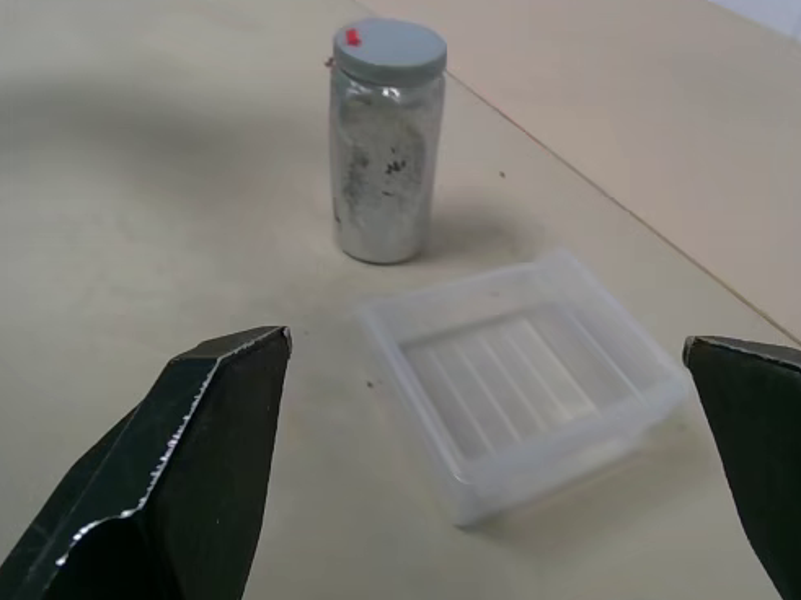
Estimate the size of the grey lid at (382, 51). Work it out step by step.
Physical size ≈ 4.9 cm
Opposite edges: (335, 45), (445, 59)
Size in the image = √((445 - 335)² + (59 - 45)²) = 111 px
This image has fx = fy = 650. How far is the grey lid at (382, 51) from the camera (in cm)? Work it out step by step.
Depth = focal length · physical size / size in the image = 650 · 4.9 / 111 = 28.7 cm
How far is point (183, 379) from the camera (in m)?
0.072
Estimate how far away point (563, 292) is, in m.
0.339
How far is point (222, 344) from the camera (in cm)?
8.6
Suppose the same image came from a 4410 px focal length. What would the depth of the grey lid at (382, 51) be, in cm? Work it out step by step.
Depth = focal length · physical size / size in the image = 4410 · 4.9 / 111 = 194.7 cm
